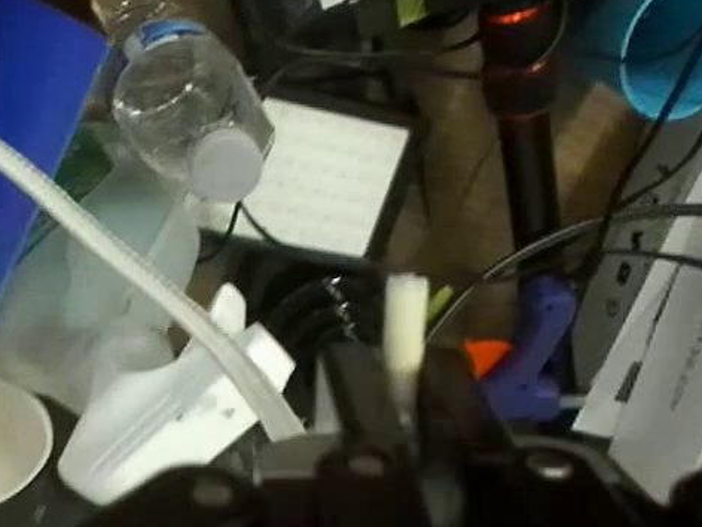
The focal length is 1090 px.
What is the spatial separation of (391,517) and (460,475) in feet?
0.090

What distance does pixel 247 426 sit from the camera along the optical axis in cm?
39.3

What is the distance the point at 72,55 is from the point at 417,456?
0.212 meters

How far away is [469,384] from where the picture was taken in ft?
0.520

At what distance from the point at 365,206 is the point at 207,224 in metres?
0.111

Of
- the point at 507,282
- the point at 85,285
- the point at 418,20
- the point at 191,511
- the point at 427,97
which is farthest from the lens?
the point at 507,282

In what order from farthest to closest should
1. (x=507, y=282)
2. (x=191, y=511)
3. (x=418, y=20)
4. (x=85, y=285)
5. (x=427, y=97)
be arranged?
(x=507, y=282) > (x=427, y=97) > (x=418, y=20) > (x=85, y=285) > (x=191, y=511)

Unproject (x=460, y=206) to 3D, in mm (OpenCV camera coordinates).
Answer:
(66, -35, 691)

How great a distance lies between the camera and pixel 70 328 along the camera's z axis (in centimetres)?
44.0

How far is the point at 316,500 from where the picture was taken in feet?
0.403

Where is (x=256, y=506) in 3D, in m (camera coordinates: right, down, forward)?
(-0.011, 0.028, 0.123)

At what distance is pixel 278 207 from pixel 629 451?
11.16 inches

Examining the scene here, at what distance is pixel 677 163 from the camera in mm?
671

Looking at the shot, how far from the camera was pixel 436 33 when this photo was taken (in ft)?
2.056

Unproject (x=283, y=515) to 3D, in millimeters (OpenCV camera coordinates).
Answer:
(-8, 29, 127)

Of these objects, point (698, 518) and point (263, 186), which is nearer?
point (698, 518)

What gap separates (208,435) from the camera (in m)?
0.385

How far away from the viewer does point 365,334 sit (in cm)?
64.7

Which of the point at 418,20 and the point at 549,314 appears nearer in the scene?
the point at 418,20

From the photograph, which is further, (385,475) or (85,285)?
(85,285)

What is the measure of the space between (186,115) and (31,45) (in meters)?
0.115

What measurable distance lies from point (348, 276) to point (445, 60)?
13.7 cm

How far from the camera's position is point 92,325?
433 mm
